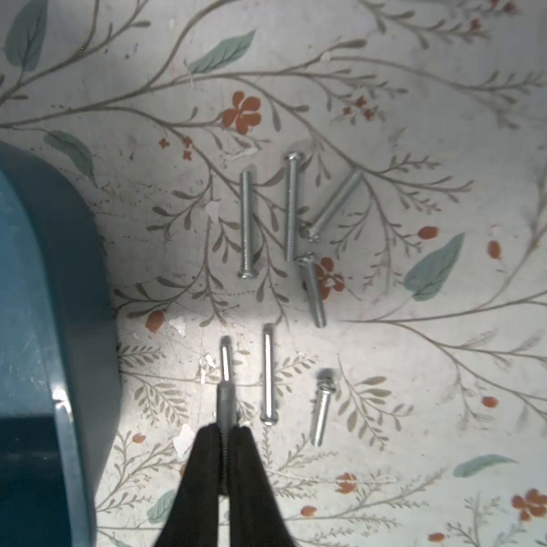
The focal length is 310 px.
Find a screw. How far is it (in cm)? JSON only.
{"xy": [337, 200], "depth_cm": 13.0}
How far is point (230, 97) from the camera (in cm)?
12.7
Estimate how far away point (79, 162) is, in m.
0.133
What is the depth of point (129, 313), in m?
0.146
